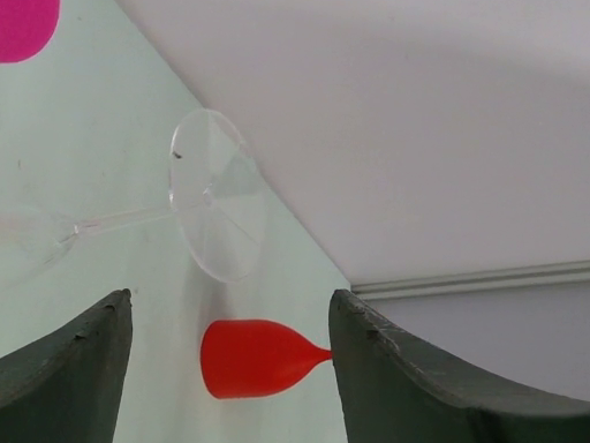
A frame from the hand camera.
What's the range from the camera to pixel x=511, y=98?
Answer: 552 millimetres from the camera.
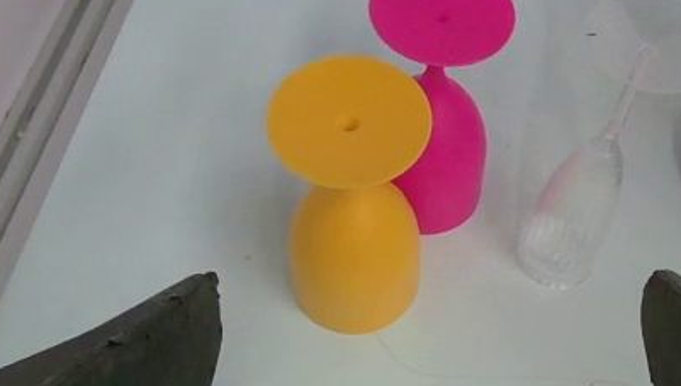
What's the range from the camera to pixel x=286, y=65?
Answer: 570 millimetres from the camera.
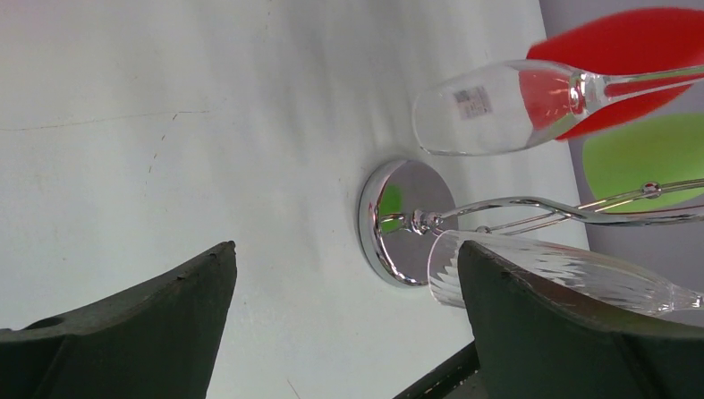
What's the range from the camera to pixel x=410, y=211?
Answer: 421 millimetres from the camera.
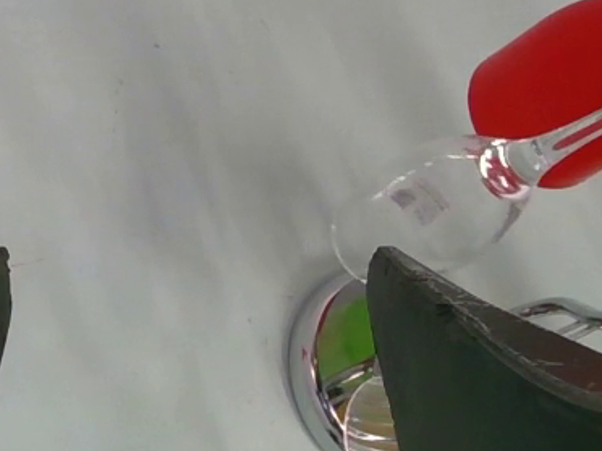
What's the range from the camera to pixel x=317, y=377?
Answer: 465 millimetres from the camera.
